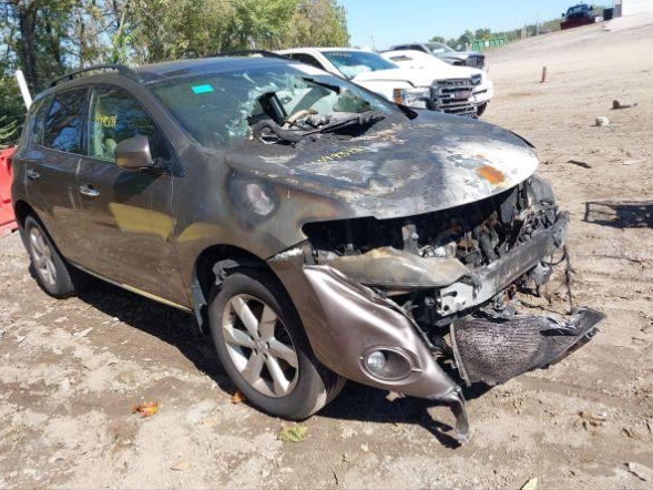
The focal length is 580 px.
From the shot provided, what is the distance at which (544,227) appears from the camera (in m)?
3.49

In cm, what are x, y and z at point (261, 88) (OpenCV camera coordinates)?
(-45, -109, 403)

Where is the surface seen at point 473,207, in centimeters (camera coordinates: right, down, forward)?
(80, -20, 318)

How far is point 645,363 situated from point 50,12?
47.2 feet

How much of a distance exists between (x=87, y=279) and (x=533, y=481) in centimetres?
426

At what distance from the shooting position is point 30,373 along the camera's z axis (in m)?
4.24

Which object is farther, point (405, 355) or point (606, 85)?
point (606, 85)

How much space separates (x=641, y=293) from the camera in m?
4.13

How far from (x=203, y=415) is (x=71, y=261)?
2.20 metres

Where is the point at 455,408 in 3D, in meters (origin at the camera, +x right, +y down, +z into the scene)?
(0.61, 0.77, 2.76)

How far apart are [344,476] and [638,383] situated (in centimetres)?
169

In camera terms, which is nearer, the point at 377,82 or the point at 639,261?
the point at 639,261

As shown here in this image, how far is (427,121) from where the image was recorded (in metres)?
4.05

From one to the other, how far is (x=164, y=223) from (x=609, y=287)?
3158 mm

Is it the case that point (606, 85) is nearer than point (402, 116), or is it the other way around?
point (402, 116)

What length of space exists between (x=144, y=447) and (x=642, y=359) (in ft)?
9.36

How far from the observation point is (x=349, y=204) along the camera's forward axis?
2653 mm

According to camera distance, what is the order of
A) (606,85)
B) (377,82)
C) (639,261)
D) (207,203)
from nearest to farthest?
(207,203) → (639,261) → (377,82) → (606,85)

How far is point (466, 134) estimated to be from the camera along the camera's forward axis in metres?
3.56

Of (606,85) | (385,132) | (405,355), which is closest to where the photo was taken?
(405,355)

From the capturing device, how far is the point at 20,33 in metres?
13.1

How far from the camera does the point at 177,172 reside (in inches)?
130

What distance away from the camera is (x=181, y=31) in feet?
63.9
